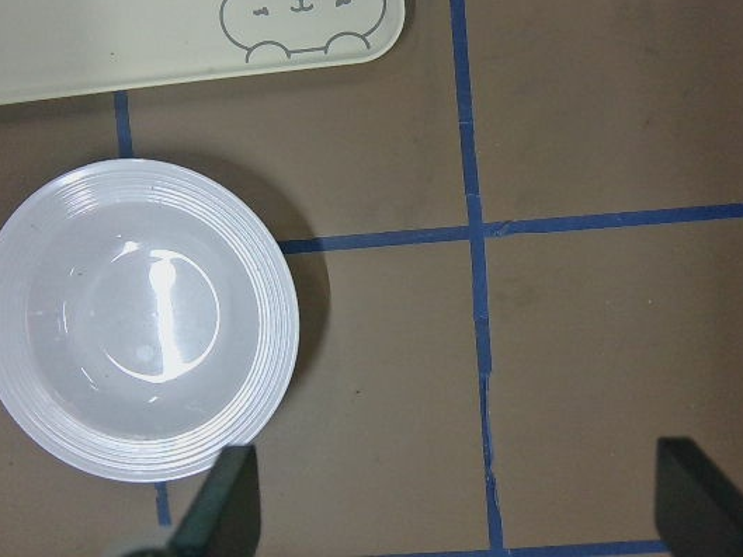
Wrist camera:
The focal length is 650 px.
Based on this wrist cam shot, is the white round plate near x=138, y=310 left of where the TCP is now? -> yes
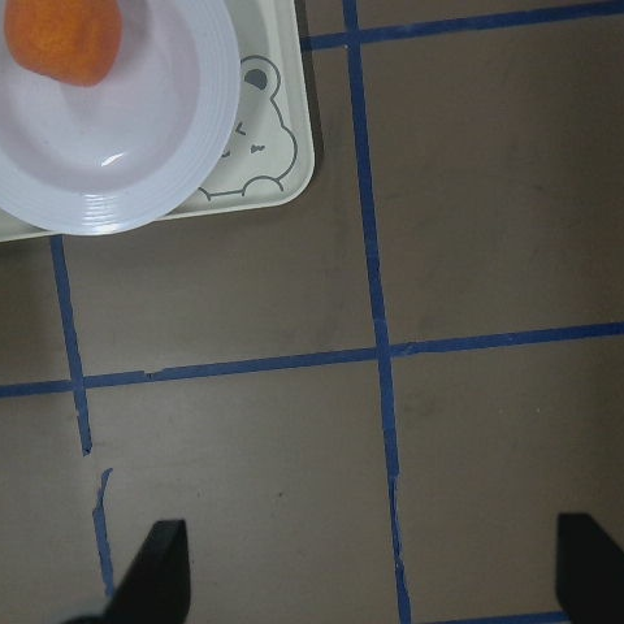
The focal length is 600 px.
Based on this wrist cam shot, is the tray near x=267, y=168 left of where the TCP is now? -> yes
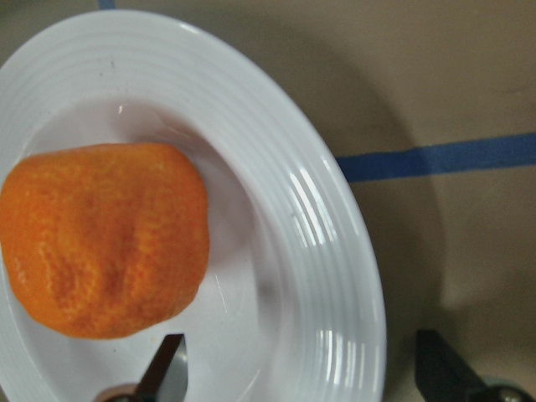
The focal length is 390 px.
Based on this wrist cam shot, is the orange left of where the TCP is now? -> yes
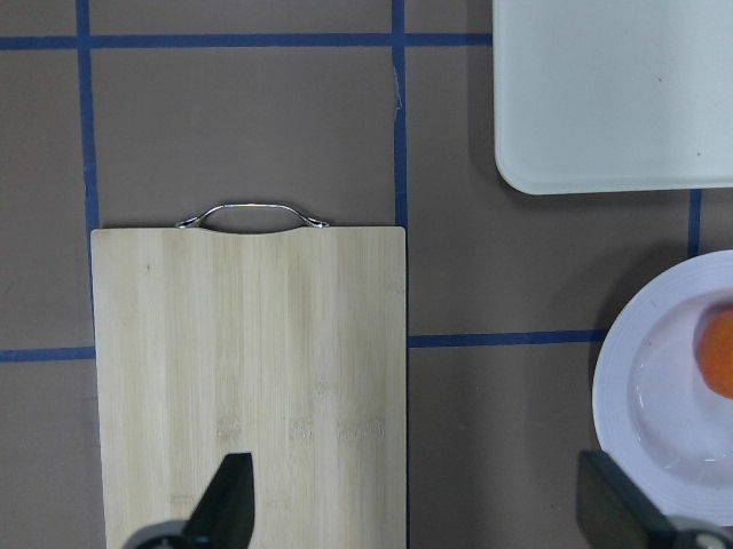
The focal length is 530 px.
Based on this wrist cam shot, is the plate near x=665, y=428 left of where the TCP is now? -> no
